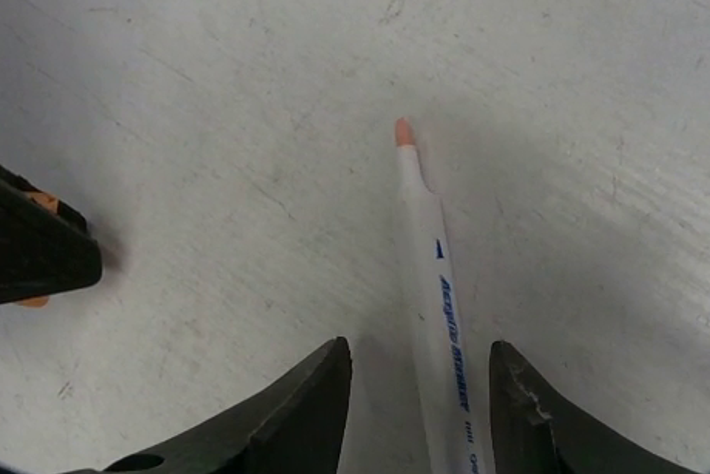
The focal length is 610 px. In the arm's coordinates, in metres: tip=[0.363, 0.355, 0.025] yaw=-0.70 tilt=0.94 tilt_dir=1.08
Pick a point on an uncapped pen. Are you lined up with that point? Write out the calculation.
Uncapped pen: pixel (446, 351)
Going straight down, the gripper lands at: (423, 355)
Gap right in the image ~ 0.007 m
Gap up in the image ~ 0.002 m
Image right, in the arm's axes = (cos(yaw), sin(yaw)) = (cos(-0.70), sin(-0.70)) = (0.765, -0.644)
Image up, in the arm's axes = (-sin(yaw), cos(yaw)) = (0.644, 0.765)
Move = gap right * image right + gap up * image up = 0.007 * (0.765, -0.644) + 0.002 * (0.644, 0.765) = (0.007, -0.003) m
Target = tip + move = (0.363, 0.355) + (0.007, -0.003) = (0.370, 0.352) m
Distance to move = sqrt(0.007**2 + (-0.003)**2) = 0.008 m
Lined up (within 0.02 m)? 0.008 < 0.02, so yes
